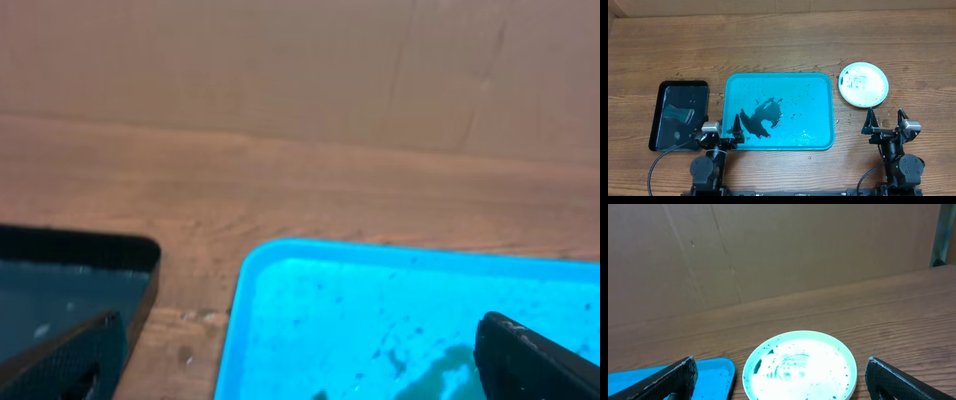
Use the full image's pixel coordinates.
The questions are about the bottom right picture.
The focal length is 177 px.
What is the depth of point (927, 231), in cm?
53.8
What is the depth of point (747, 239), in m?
0.554
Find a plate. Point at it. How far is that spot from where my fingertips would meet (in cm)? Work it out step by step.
Where the fingertips would meet: at (780, 366), depth ≈ 9.5 cm
Plate: at (798, 364), depth ≈ 32.1 cm
Forward = object depth − fingertip depth = 32.1 − 9.5 = 22.6 cm
Right of the fingertips ≈ 3.2 cm
Down from the fingertips ≈ 8.0 cm
Distance = √(forward² + right² + down²) = √(22.6² + 3.2² + 8.0²) = 24.2 cm
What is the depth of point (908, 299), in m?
0.450
